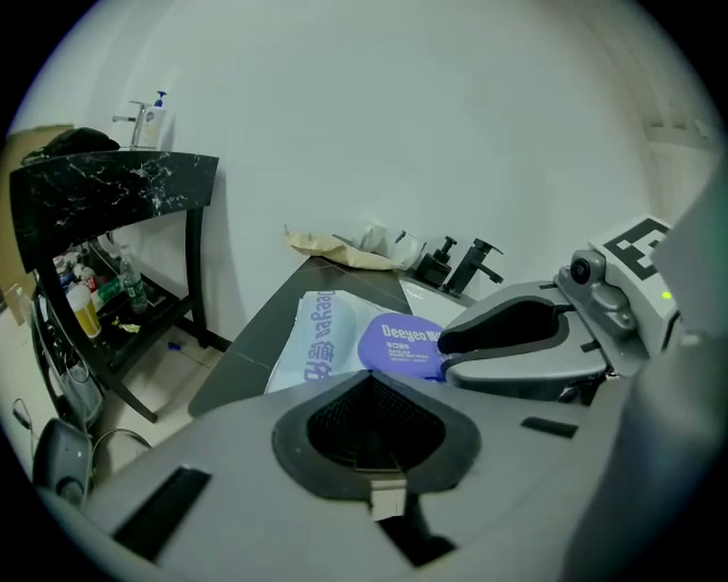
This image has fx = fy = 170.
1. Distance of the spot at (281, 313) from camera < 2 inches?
no
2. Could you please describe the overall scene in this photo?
The photo is a fisheye view from a grey gripper over a dark countertop, where a soft plastic pack lies near a black tap. To the left is a black marble-patterned stand with another tap and a pump bottle on top, and bottles and other items on a shelf below. A plain pale wall fills the background.
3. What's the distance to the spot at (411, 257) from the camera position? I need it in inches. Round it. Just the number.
17
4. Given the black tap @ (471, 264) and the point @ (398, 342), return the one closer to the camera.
point @ (398, 342)
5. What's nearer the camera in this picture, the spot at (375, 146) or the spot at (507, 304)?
spot at (507, 304)
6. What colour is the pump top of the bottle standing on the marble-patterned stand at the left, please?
Blue
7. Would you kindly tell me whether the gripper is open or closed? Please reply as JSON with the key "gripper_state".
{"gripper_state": "open"}
